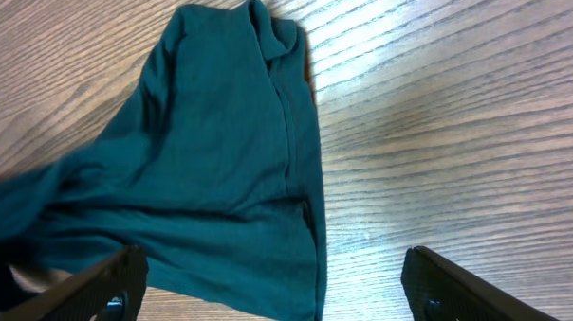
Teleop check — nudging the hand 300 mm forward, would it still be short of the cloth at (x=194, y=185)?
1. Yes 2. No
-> 2.
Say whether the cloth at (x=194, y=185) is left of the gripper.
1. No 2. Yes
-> 2.
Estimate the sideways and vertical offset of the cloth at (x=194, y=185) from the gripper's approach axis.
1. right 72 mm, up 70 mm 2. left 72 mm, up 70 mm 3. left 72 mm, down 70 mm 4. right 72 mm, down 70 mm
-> 3.
